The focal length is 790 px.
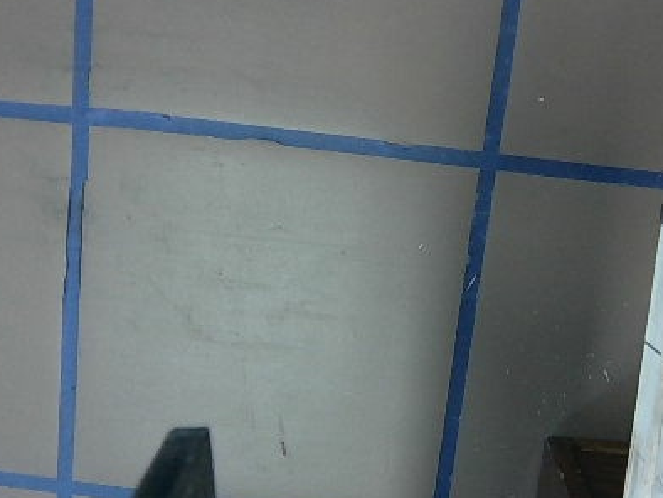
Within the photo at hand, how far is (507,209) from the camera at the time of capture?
1.493 ft

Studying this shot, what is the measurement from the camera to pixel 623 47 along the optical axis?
431 millimetres

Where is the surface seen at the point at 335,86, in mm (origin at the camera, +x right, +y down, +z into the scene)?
(3, -93, 452)

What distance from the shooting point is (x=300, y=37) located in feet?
1.473

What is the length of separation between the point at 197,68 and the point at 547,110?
202mm

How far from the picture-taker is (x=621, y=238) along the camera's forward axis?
17.76 inches

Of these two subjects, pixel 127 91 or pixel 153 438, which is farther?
pixel 153 438

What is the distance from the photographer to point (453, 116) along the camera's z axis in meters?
0.449

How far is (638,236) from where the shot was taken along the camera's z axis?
45.0cm

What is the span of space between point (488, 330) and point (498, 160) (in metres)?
0.103

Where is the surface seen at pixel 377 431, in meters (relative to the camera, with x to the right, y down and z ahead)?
(0.029, 0.113, 0.489)

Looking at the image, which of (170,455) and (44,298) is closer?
(170,455)

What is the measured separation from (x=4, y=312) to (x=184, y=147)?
0.505 feet

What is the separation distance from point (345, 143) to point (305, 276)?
3.28 inches

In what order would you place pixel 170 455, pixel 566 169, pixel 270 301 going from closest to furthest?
pixel 170 455, pixel 566 169, pixel 270 301

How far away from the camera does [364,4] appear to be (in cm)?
44.2

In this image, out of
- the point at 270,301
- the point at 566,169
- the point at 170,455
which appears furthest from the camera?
the point at 270,301

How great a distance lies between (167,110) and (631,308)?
29.8 centimetres

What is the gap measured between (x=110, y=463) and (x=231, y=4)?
0.294 metres

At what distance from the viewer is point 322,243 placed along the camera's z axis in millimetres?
470

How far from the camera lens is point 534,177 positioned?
45.0cm

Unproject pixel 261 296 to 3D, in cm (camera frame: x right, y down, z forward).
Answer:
(-4.2, 2.9, 48.0)

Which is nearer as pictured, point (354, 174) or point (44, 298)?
point (354, 174)
